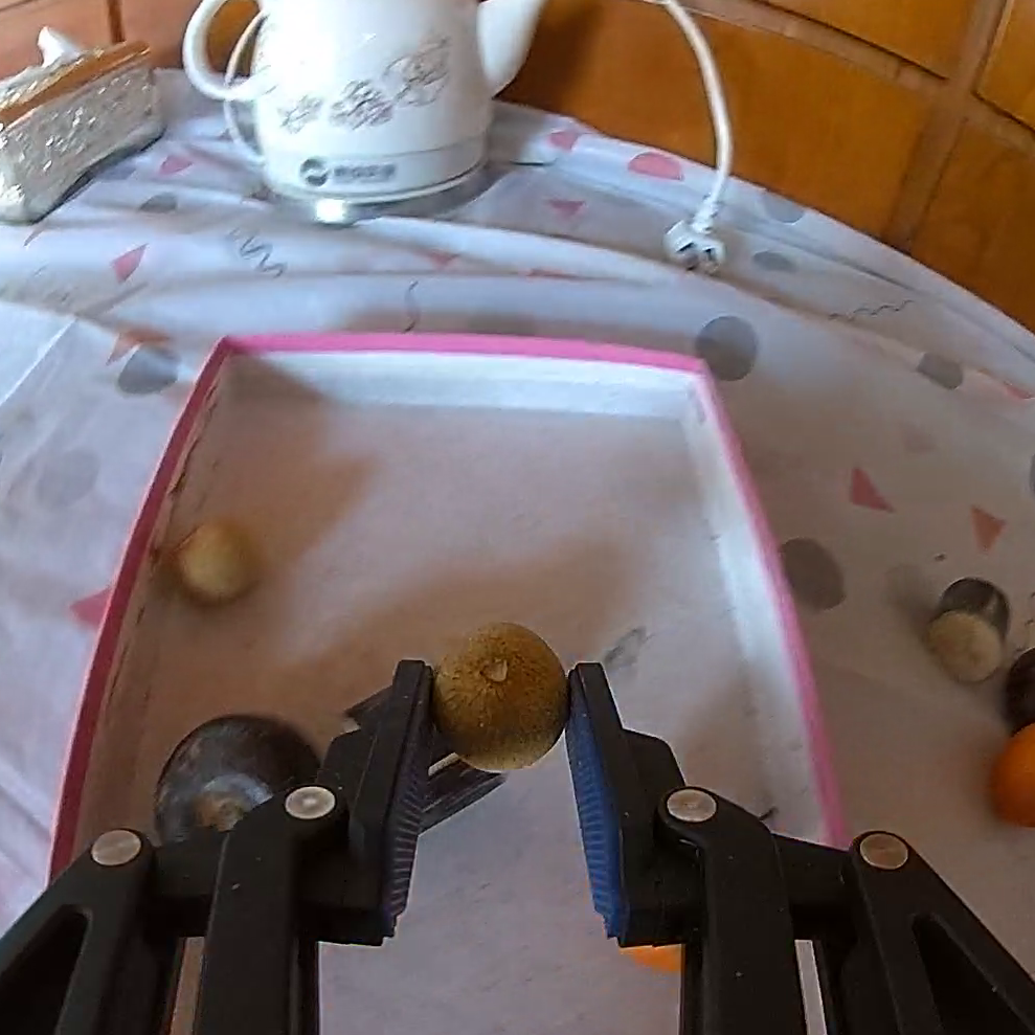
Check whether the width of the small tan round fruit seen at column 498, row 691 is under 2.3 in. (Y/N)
Y.
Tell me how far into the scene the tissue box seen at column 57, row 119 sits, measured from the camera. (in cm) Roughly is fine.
Approximately 33 cm.
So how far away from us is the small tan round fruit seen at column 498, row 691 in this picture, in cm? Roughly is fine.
It's roughly 10 cm from the lens.
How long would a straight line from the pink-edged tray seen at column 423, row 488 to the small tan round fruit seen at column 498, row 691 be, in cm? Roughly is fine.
That's roughly 12 cm.
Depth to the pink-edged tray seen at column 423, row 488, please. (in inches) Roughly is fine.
Somewhere near 9 in.
